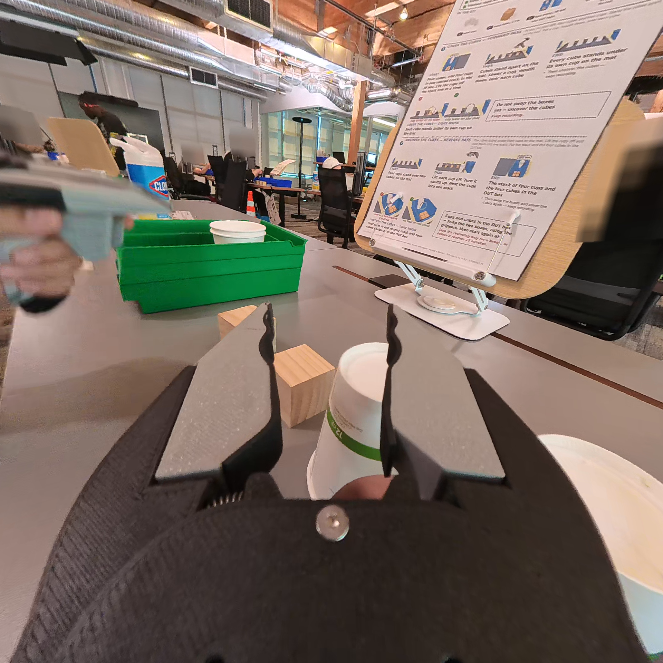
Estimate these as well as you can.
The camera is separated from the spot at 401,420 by 7.4 cm.
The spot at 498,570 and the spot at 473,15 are 67.4 cm apart.
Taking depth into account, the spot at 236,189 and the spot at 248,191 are 143.7 cm apart.
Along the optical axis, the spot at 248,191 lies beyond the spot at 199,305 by 297.0 cm.
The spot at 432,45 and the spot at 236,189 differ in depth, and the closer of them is the spot at 236,189.
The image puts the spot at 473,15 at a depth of 42.6 cm.
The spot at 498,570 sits 4.4 cm from the camera.
